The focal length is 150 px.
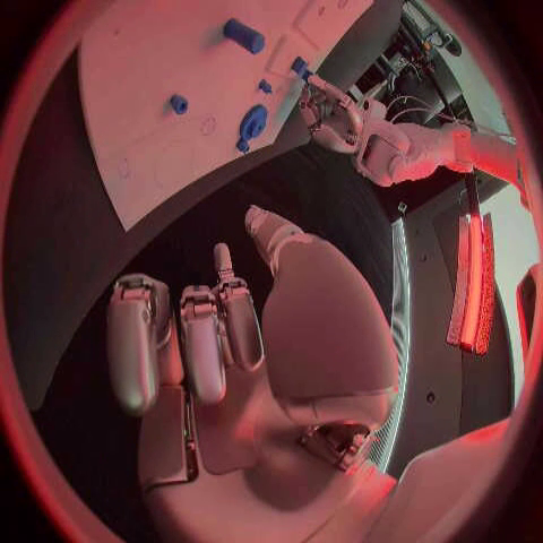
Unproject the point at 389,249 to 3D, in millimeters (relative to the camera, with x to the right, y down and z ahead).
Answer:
(1655, -241, 1669)

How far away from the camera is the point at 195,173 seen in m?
0.222

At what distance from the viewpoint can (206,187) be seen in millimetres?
306

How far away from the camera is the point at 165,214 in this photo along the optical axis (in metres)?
0.245

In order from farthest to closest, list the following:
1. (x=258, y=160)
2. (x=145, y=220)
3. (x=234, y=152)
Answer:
(x=258, y=160) > (x=234, y=152) > (x=145, y=220)

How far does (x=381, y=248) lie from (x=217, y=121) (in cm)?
196.7

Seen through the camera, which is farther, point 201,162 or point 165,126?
point 201,162

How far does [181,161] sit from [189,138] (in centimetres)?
3.1

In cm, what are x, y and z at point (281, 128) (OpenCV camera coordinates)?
(3.7, -31.6, 34.9)

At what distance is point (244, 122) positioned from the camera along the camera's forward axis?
209 millimetres

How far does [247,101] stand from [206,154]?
0.095m

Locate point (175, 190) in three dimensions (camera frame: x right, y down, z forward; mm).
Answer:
(-150, -107, 211)

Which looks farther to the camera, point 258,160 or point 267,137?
point 258,160

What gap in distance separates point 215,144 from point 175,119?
9.7cm

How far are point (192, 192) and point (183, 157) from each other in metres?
0.111

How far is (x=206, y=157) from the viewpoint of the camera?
21.6 centimetres

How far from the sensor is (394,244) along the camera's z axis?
1.763m

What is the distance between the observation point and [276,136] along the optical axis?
1.179ft

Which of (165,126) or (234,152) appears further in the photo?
(234,152)

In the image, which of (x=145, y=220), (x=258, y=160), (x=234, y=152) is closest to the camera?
(x=145, y=220)

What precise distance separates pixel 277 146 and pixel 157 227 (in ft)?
1.337

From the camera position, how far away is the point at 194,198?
0.296 m

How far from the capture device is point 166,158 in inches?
5.86
